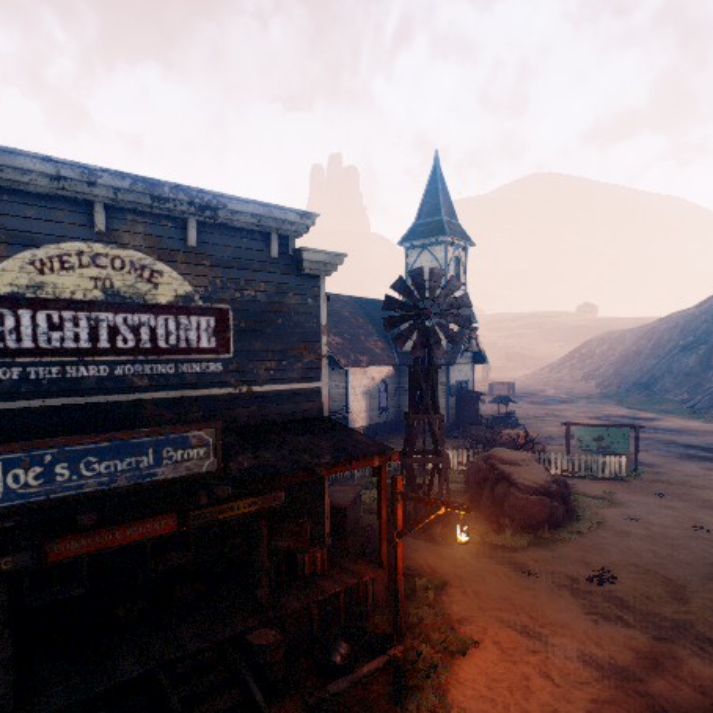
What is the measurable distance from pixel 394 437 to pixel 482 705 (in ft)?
85.0

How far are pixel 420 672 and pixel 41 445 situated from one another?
7.20m

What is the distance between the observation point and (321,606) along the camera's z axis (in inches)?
382

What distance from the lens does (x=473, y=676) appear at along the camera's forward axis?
8662mm

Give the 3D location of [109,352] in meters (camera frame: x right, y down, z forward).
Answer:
(-4.42, -0.05, 8.87)

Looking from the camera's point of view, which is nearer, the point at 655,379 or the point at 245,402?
the point at 245,402

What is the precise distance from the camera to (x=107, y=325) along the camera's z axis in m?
8.86

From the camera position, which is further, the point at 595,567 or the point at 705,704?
the point at 595,567

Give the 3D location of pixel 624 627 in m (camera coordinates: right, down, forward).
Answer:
(5.60, 5.68, 10.28)

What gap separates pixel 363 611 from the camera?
10400 millimetres

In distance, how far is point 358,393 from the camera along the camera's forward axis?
1295 inches

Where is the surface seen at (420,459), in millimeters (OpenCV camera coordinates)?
(2006, 3294, 15805)

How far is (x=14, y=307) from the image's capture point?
26.0 ft

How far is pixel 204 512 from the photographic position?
7.95 metres

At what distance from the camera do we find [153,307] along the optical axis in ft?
30.9

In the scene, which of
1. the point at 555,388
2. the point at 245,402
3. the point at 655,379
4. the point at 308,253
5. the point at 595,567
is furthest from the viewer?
the point at 555,388

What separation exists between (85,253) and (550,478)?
1512 centimetres

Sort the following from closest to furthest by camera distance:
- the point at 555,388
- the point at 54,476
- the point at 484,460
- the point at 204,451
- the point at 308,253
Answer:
the point at 54,476 < the point at 204,451 < the point at 308,253 < the point at 484,460 < the point at 555,388

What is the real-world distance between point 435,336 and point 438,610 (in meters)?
8.02

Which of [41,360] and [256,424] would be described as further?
[256,424]

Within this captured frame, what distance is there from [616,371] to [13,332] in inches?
2759

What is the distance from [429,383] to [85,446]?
11102 millimetres

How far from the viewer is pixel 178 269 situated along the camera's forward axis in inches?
384
